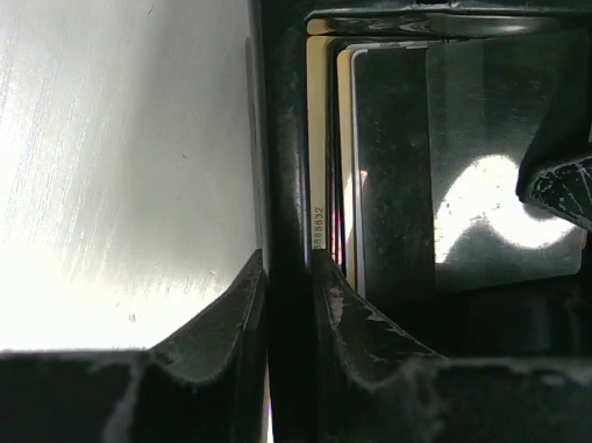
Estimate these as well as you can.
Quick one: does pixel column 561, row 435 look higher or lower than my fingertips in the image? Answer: lower
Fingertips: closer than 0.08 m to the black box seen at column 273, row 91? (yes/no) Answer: yes
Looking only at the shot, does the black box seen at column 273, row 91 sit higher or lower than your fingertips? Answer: higher
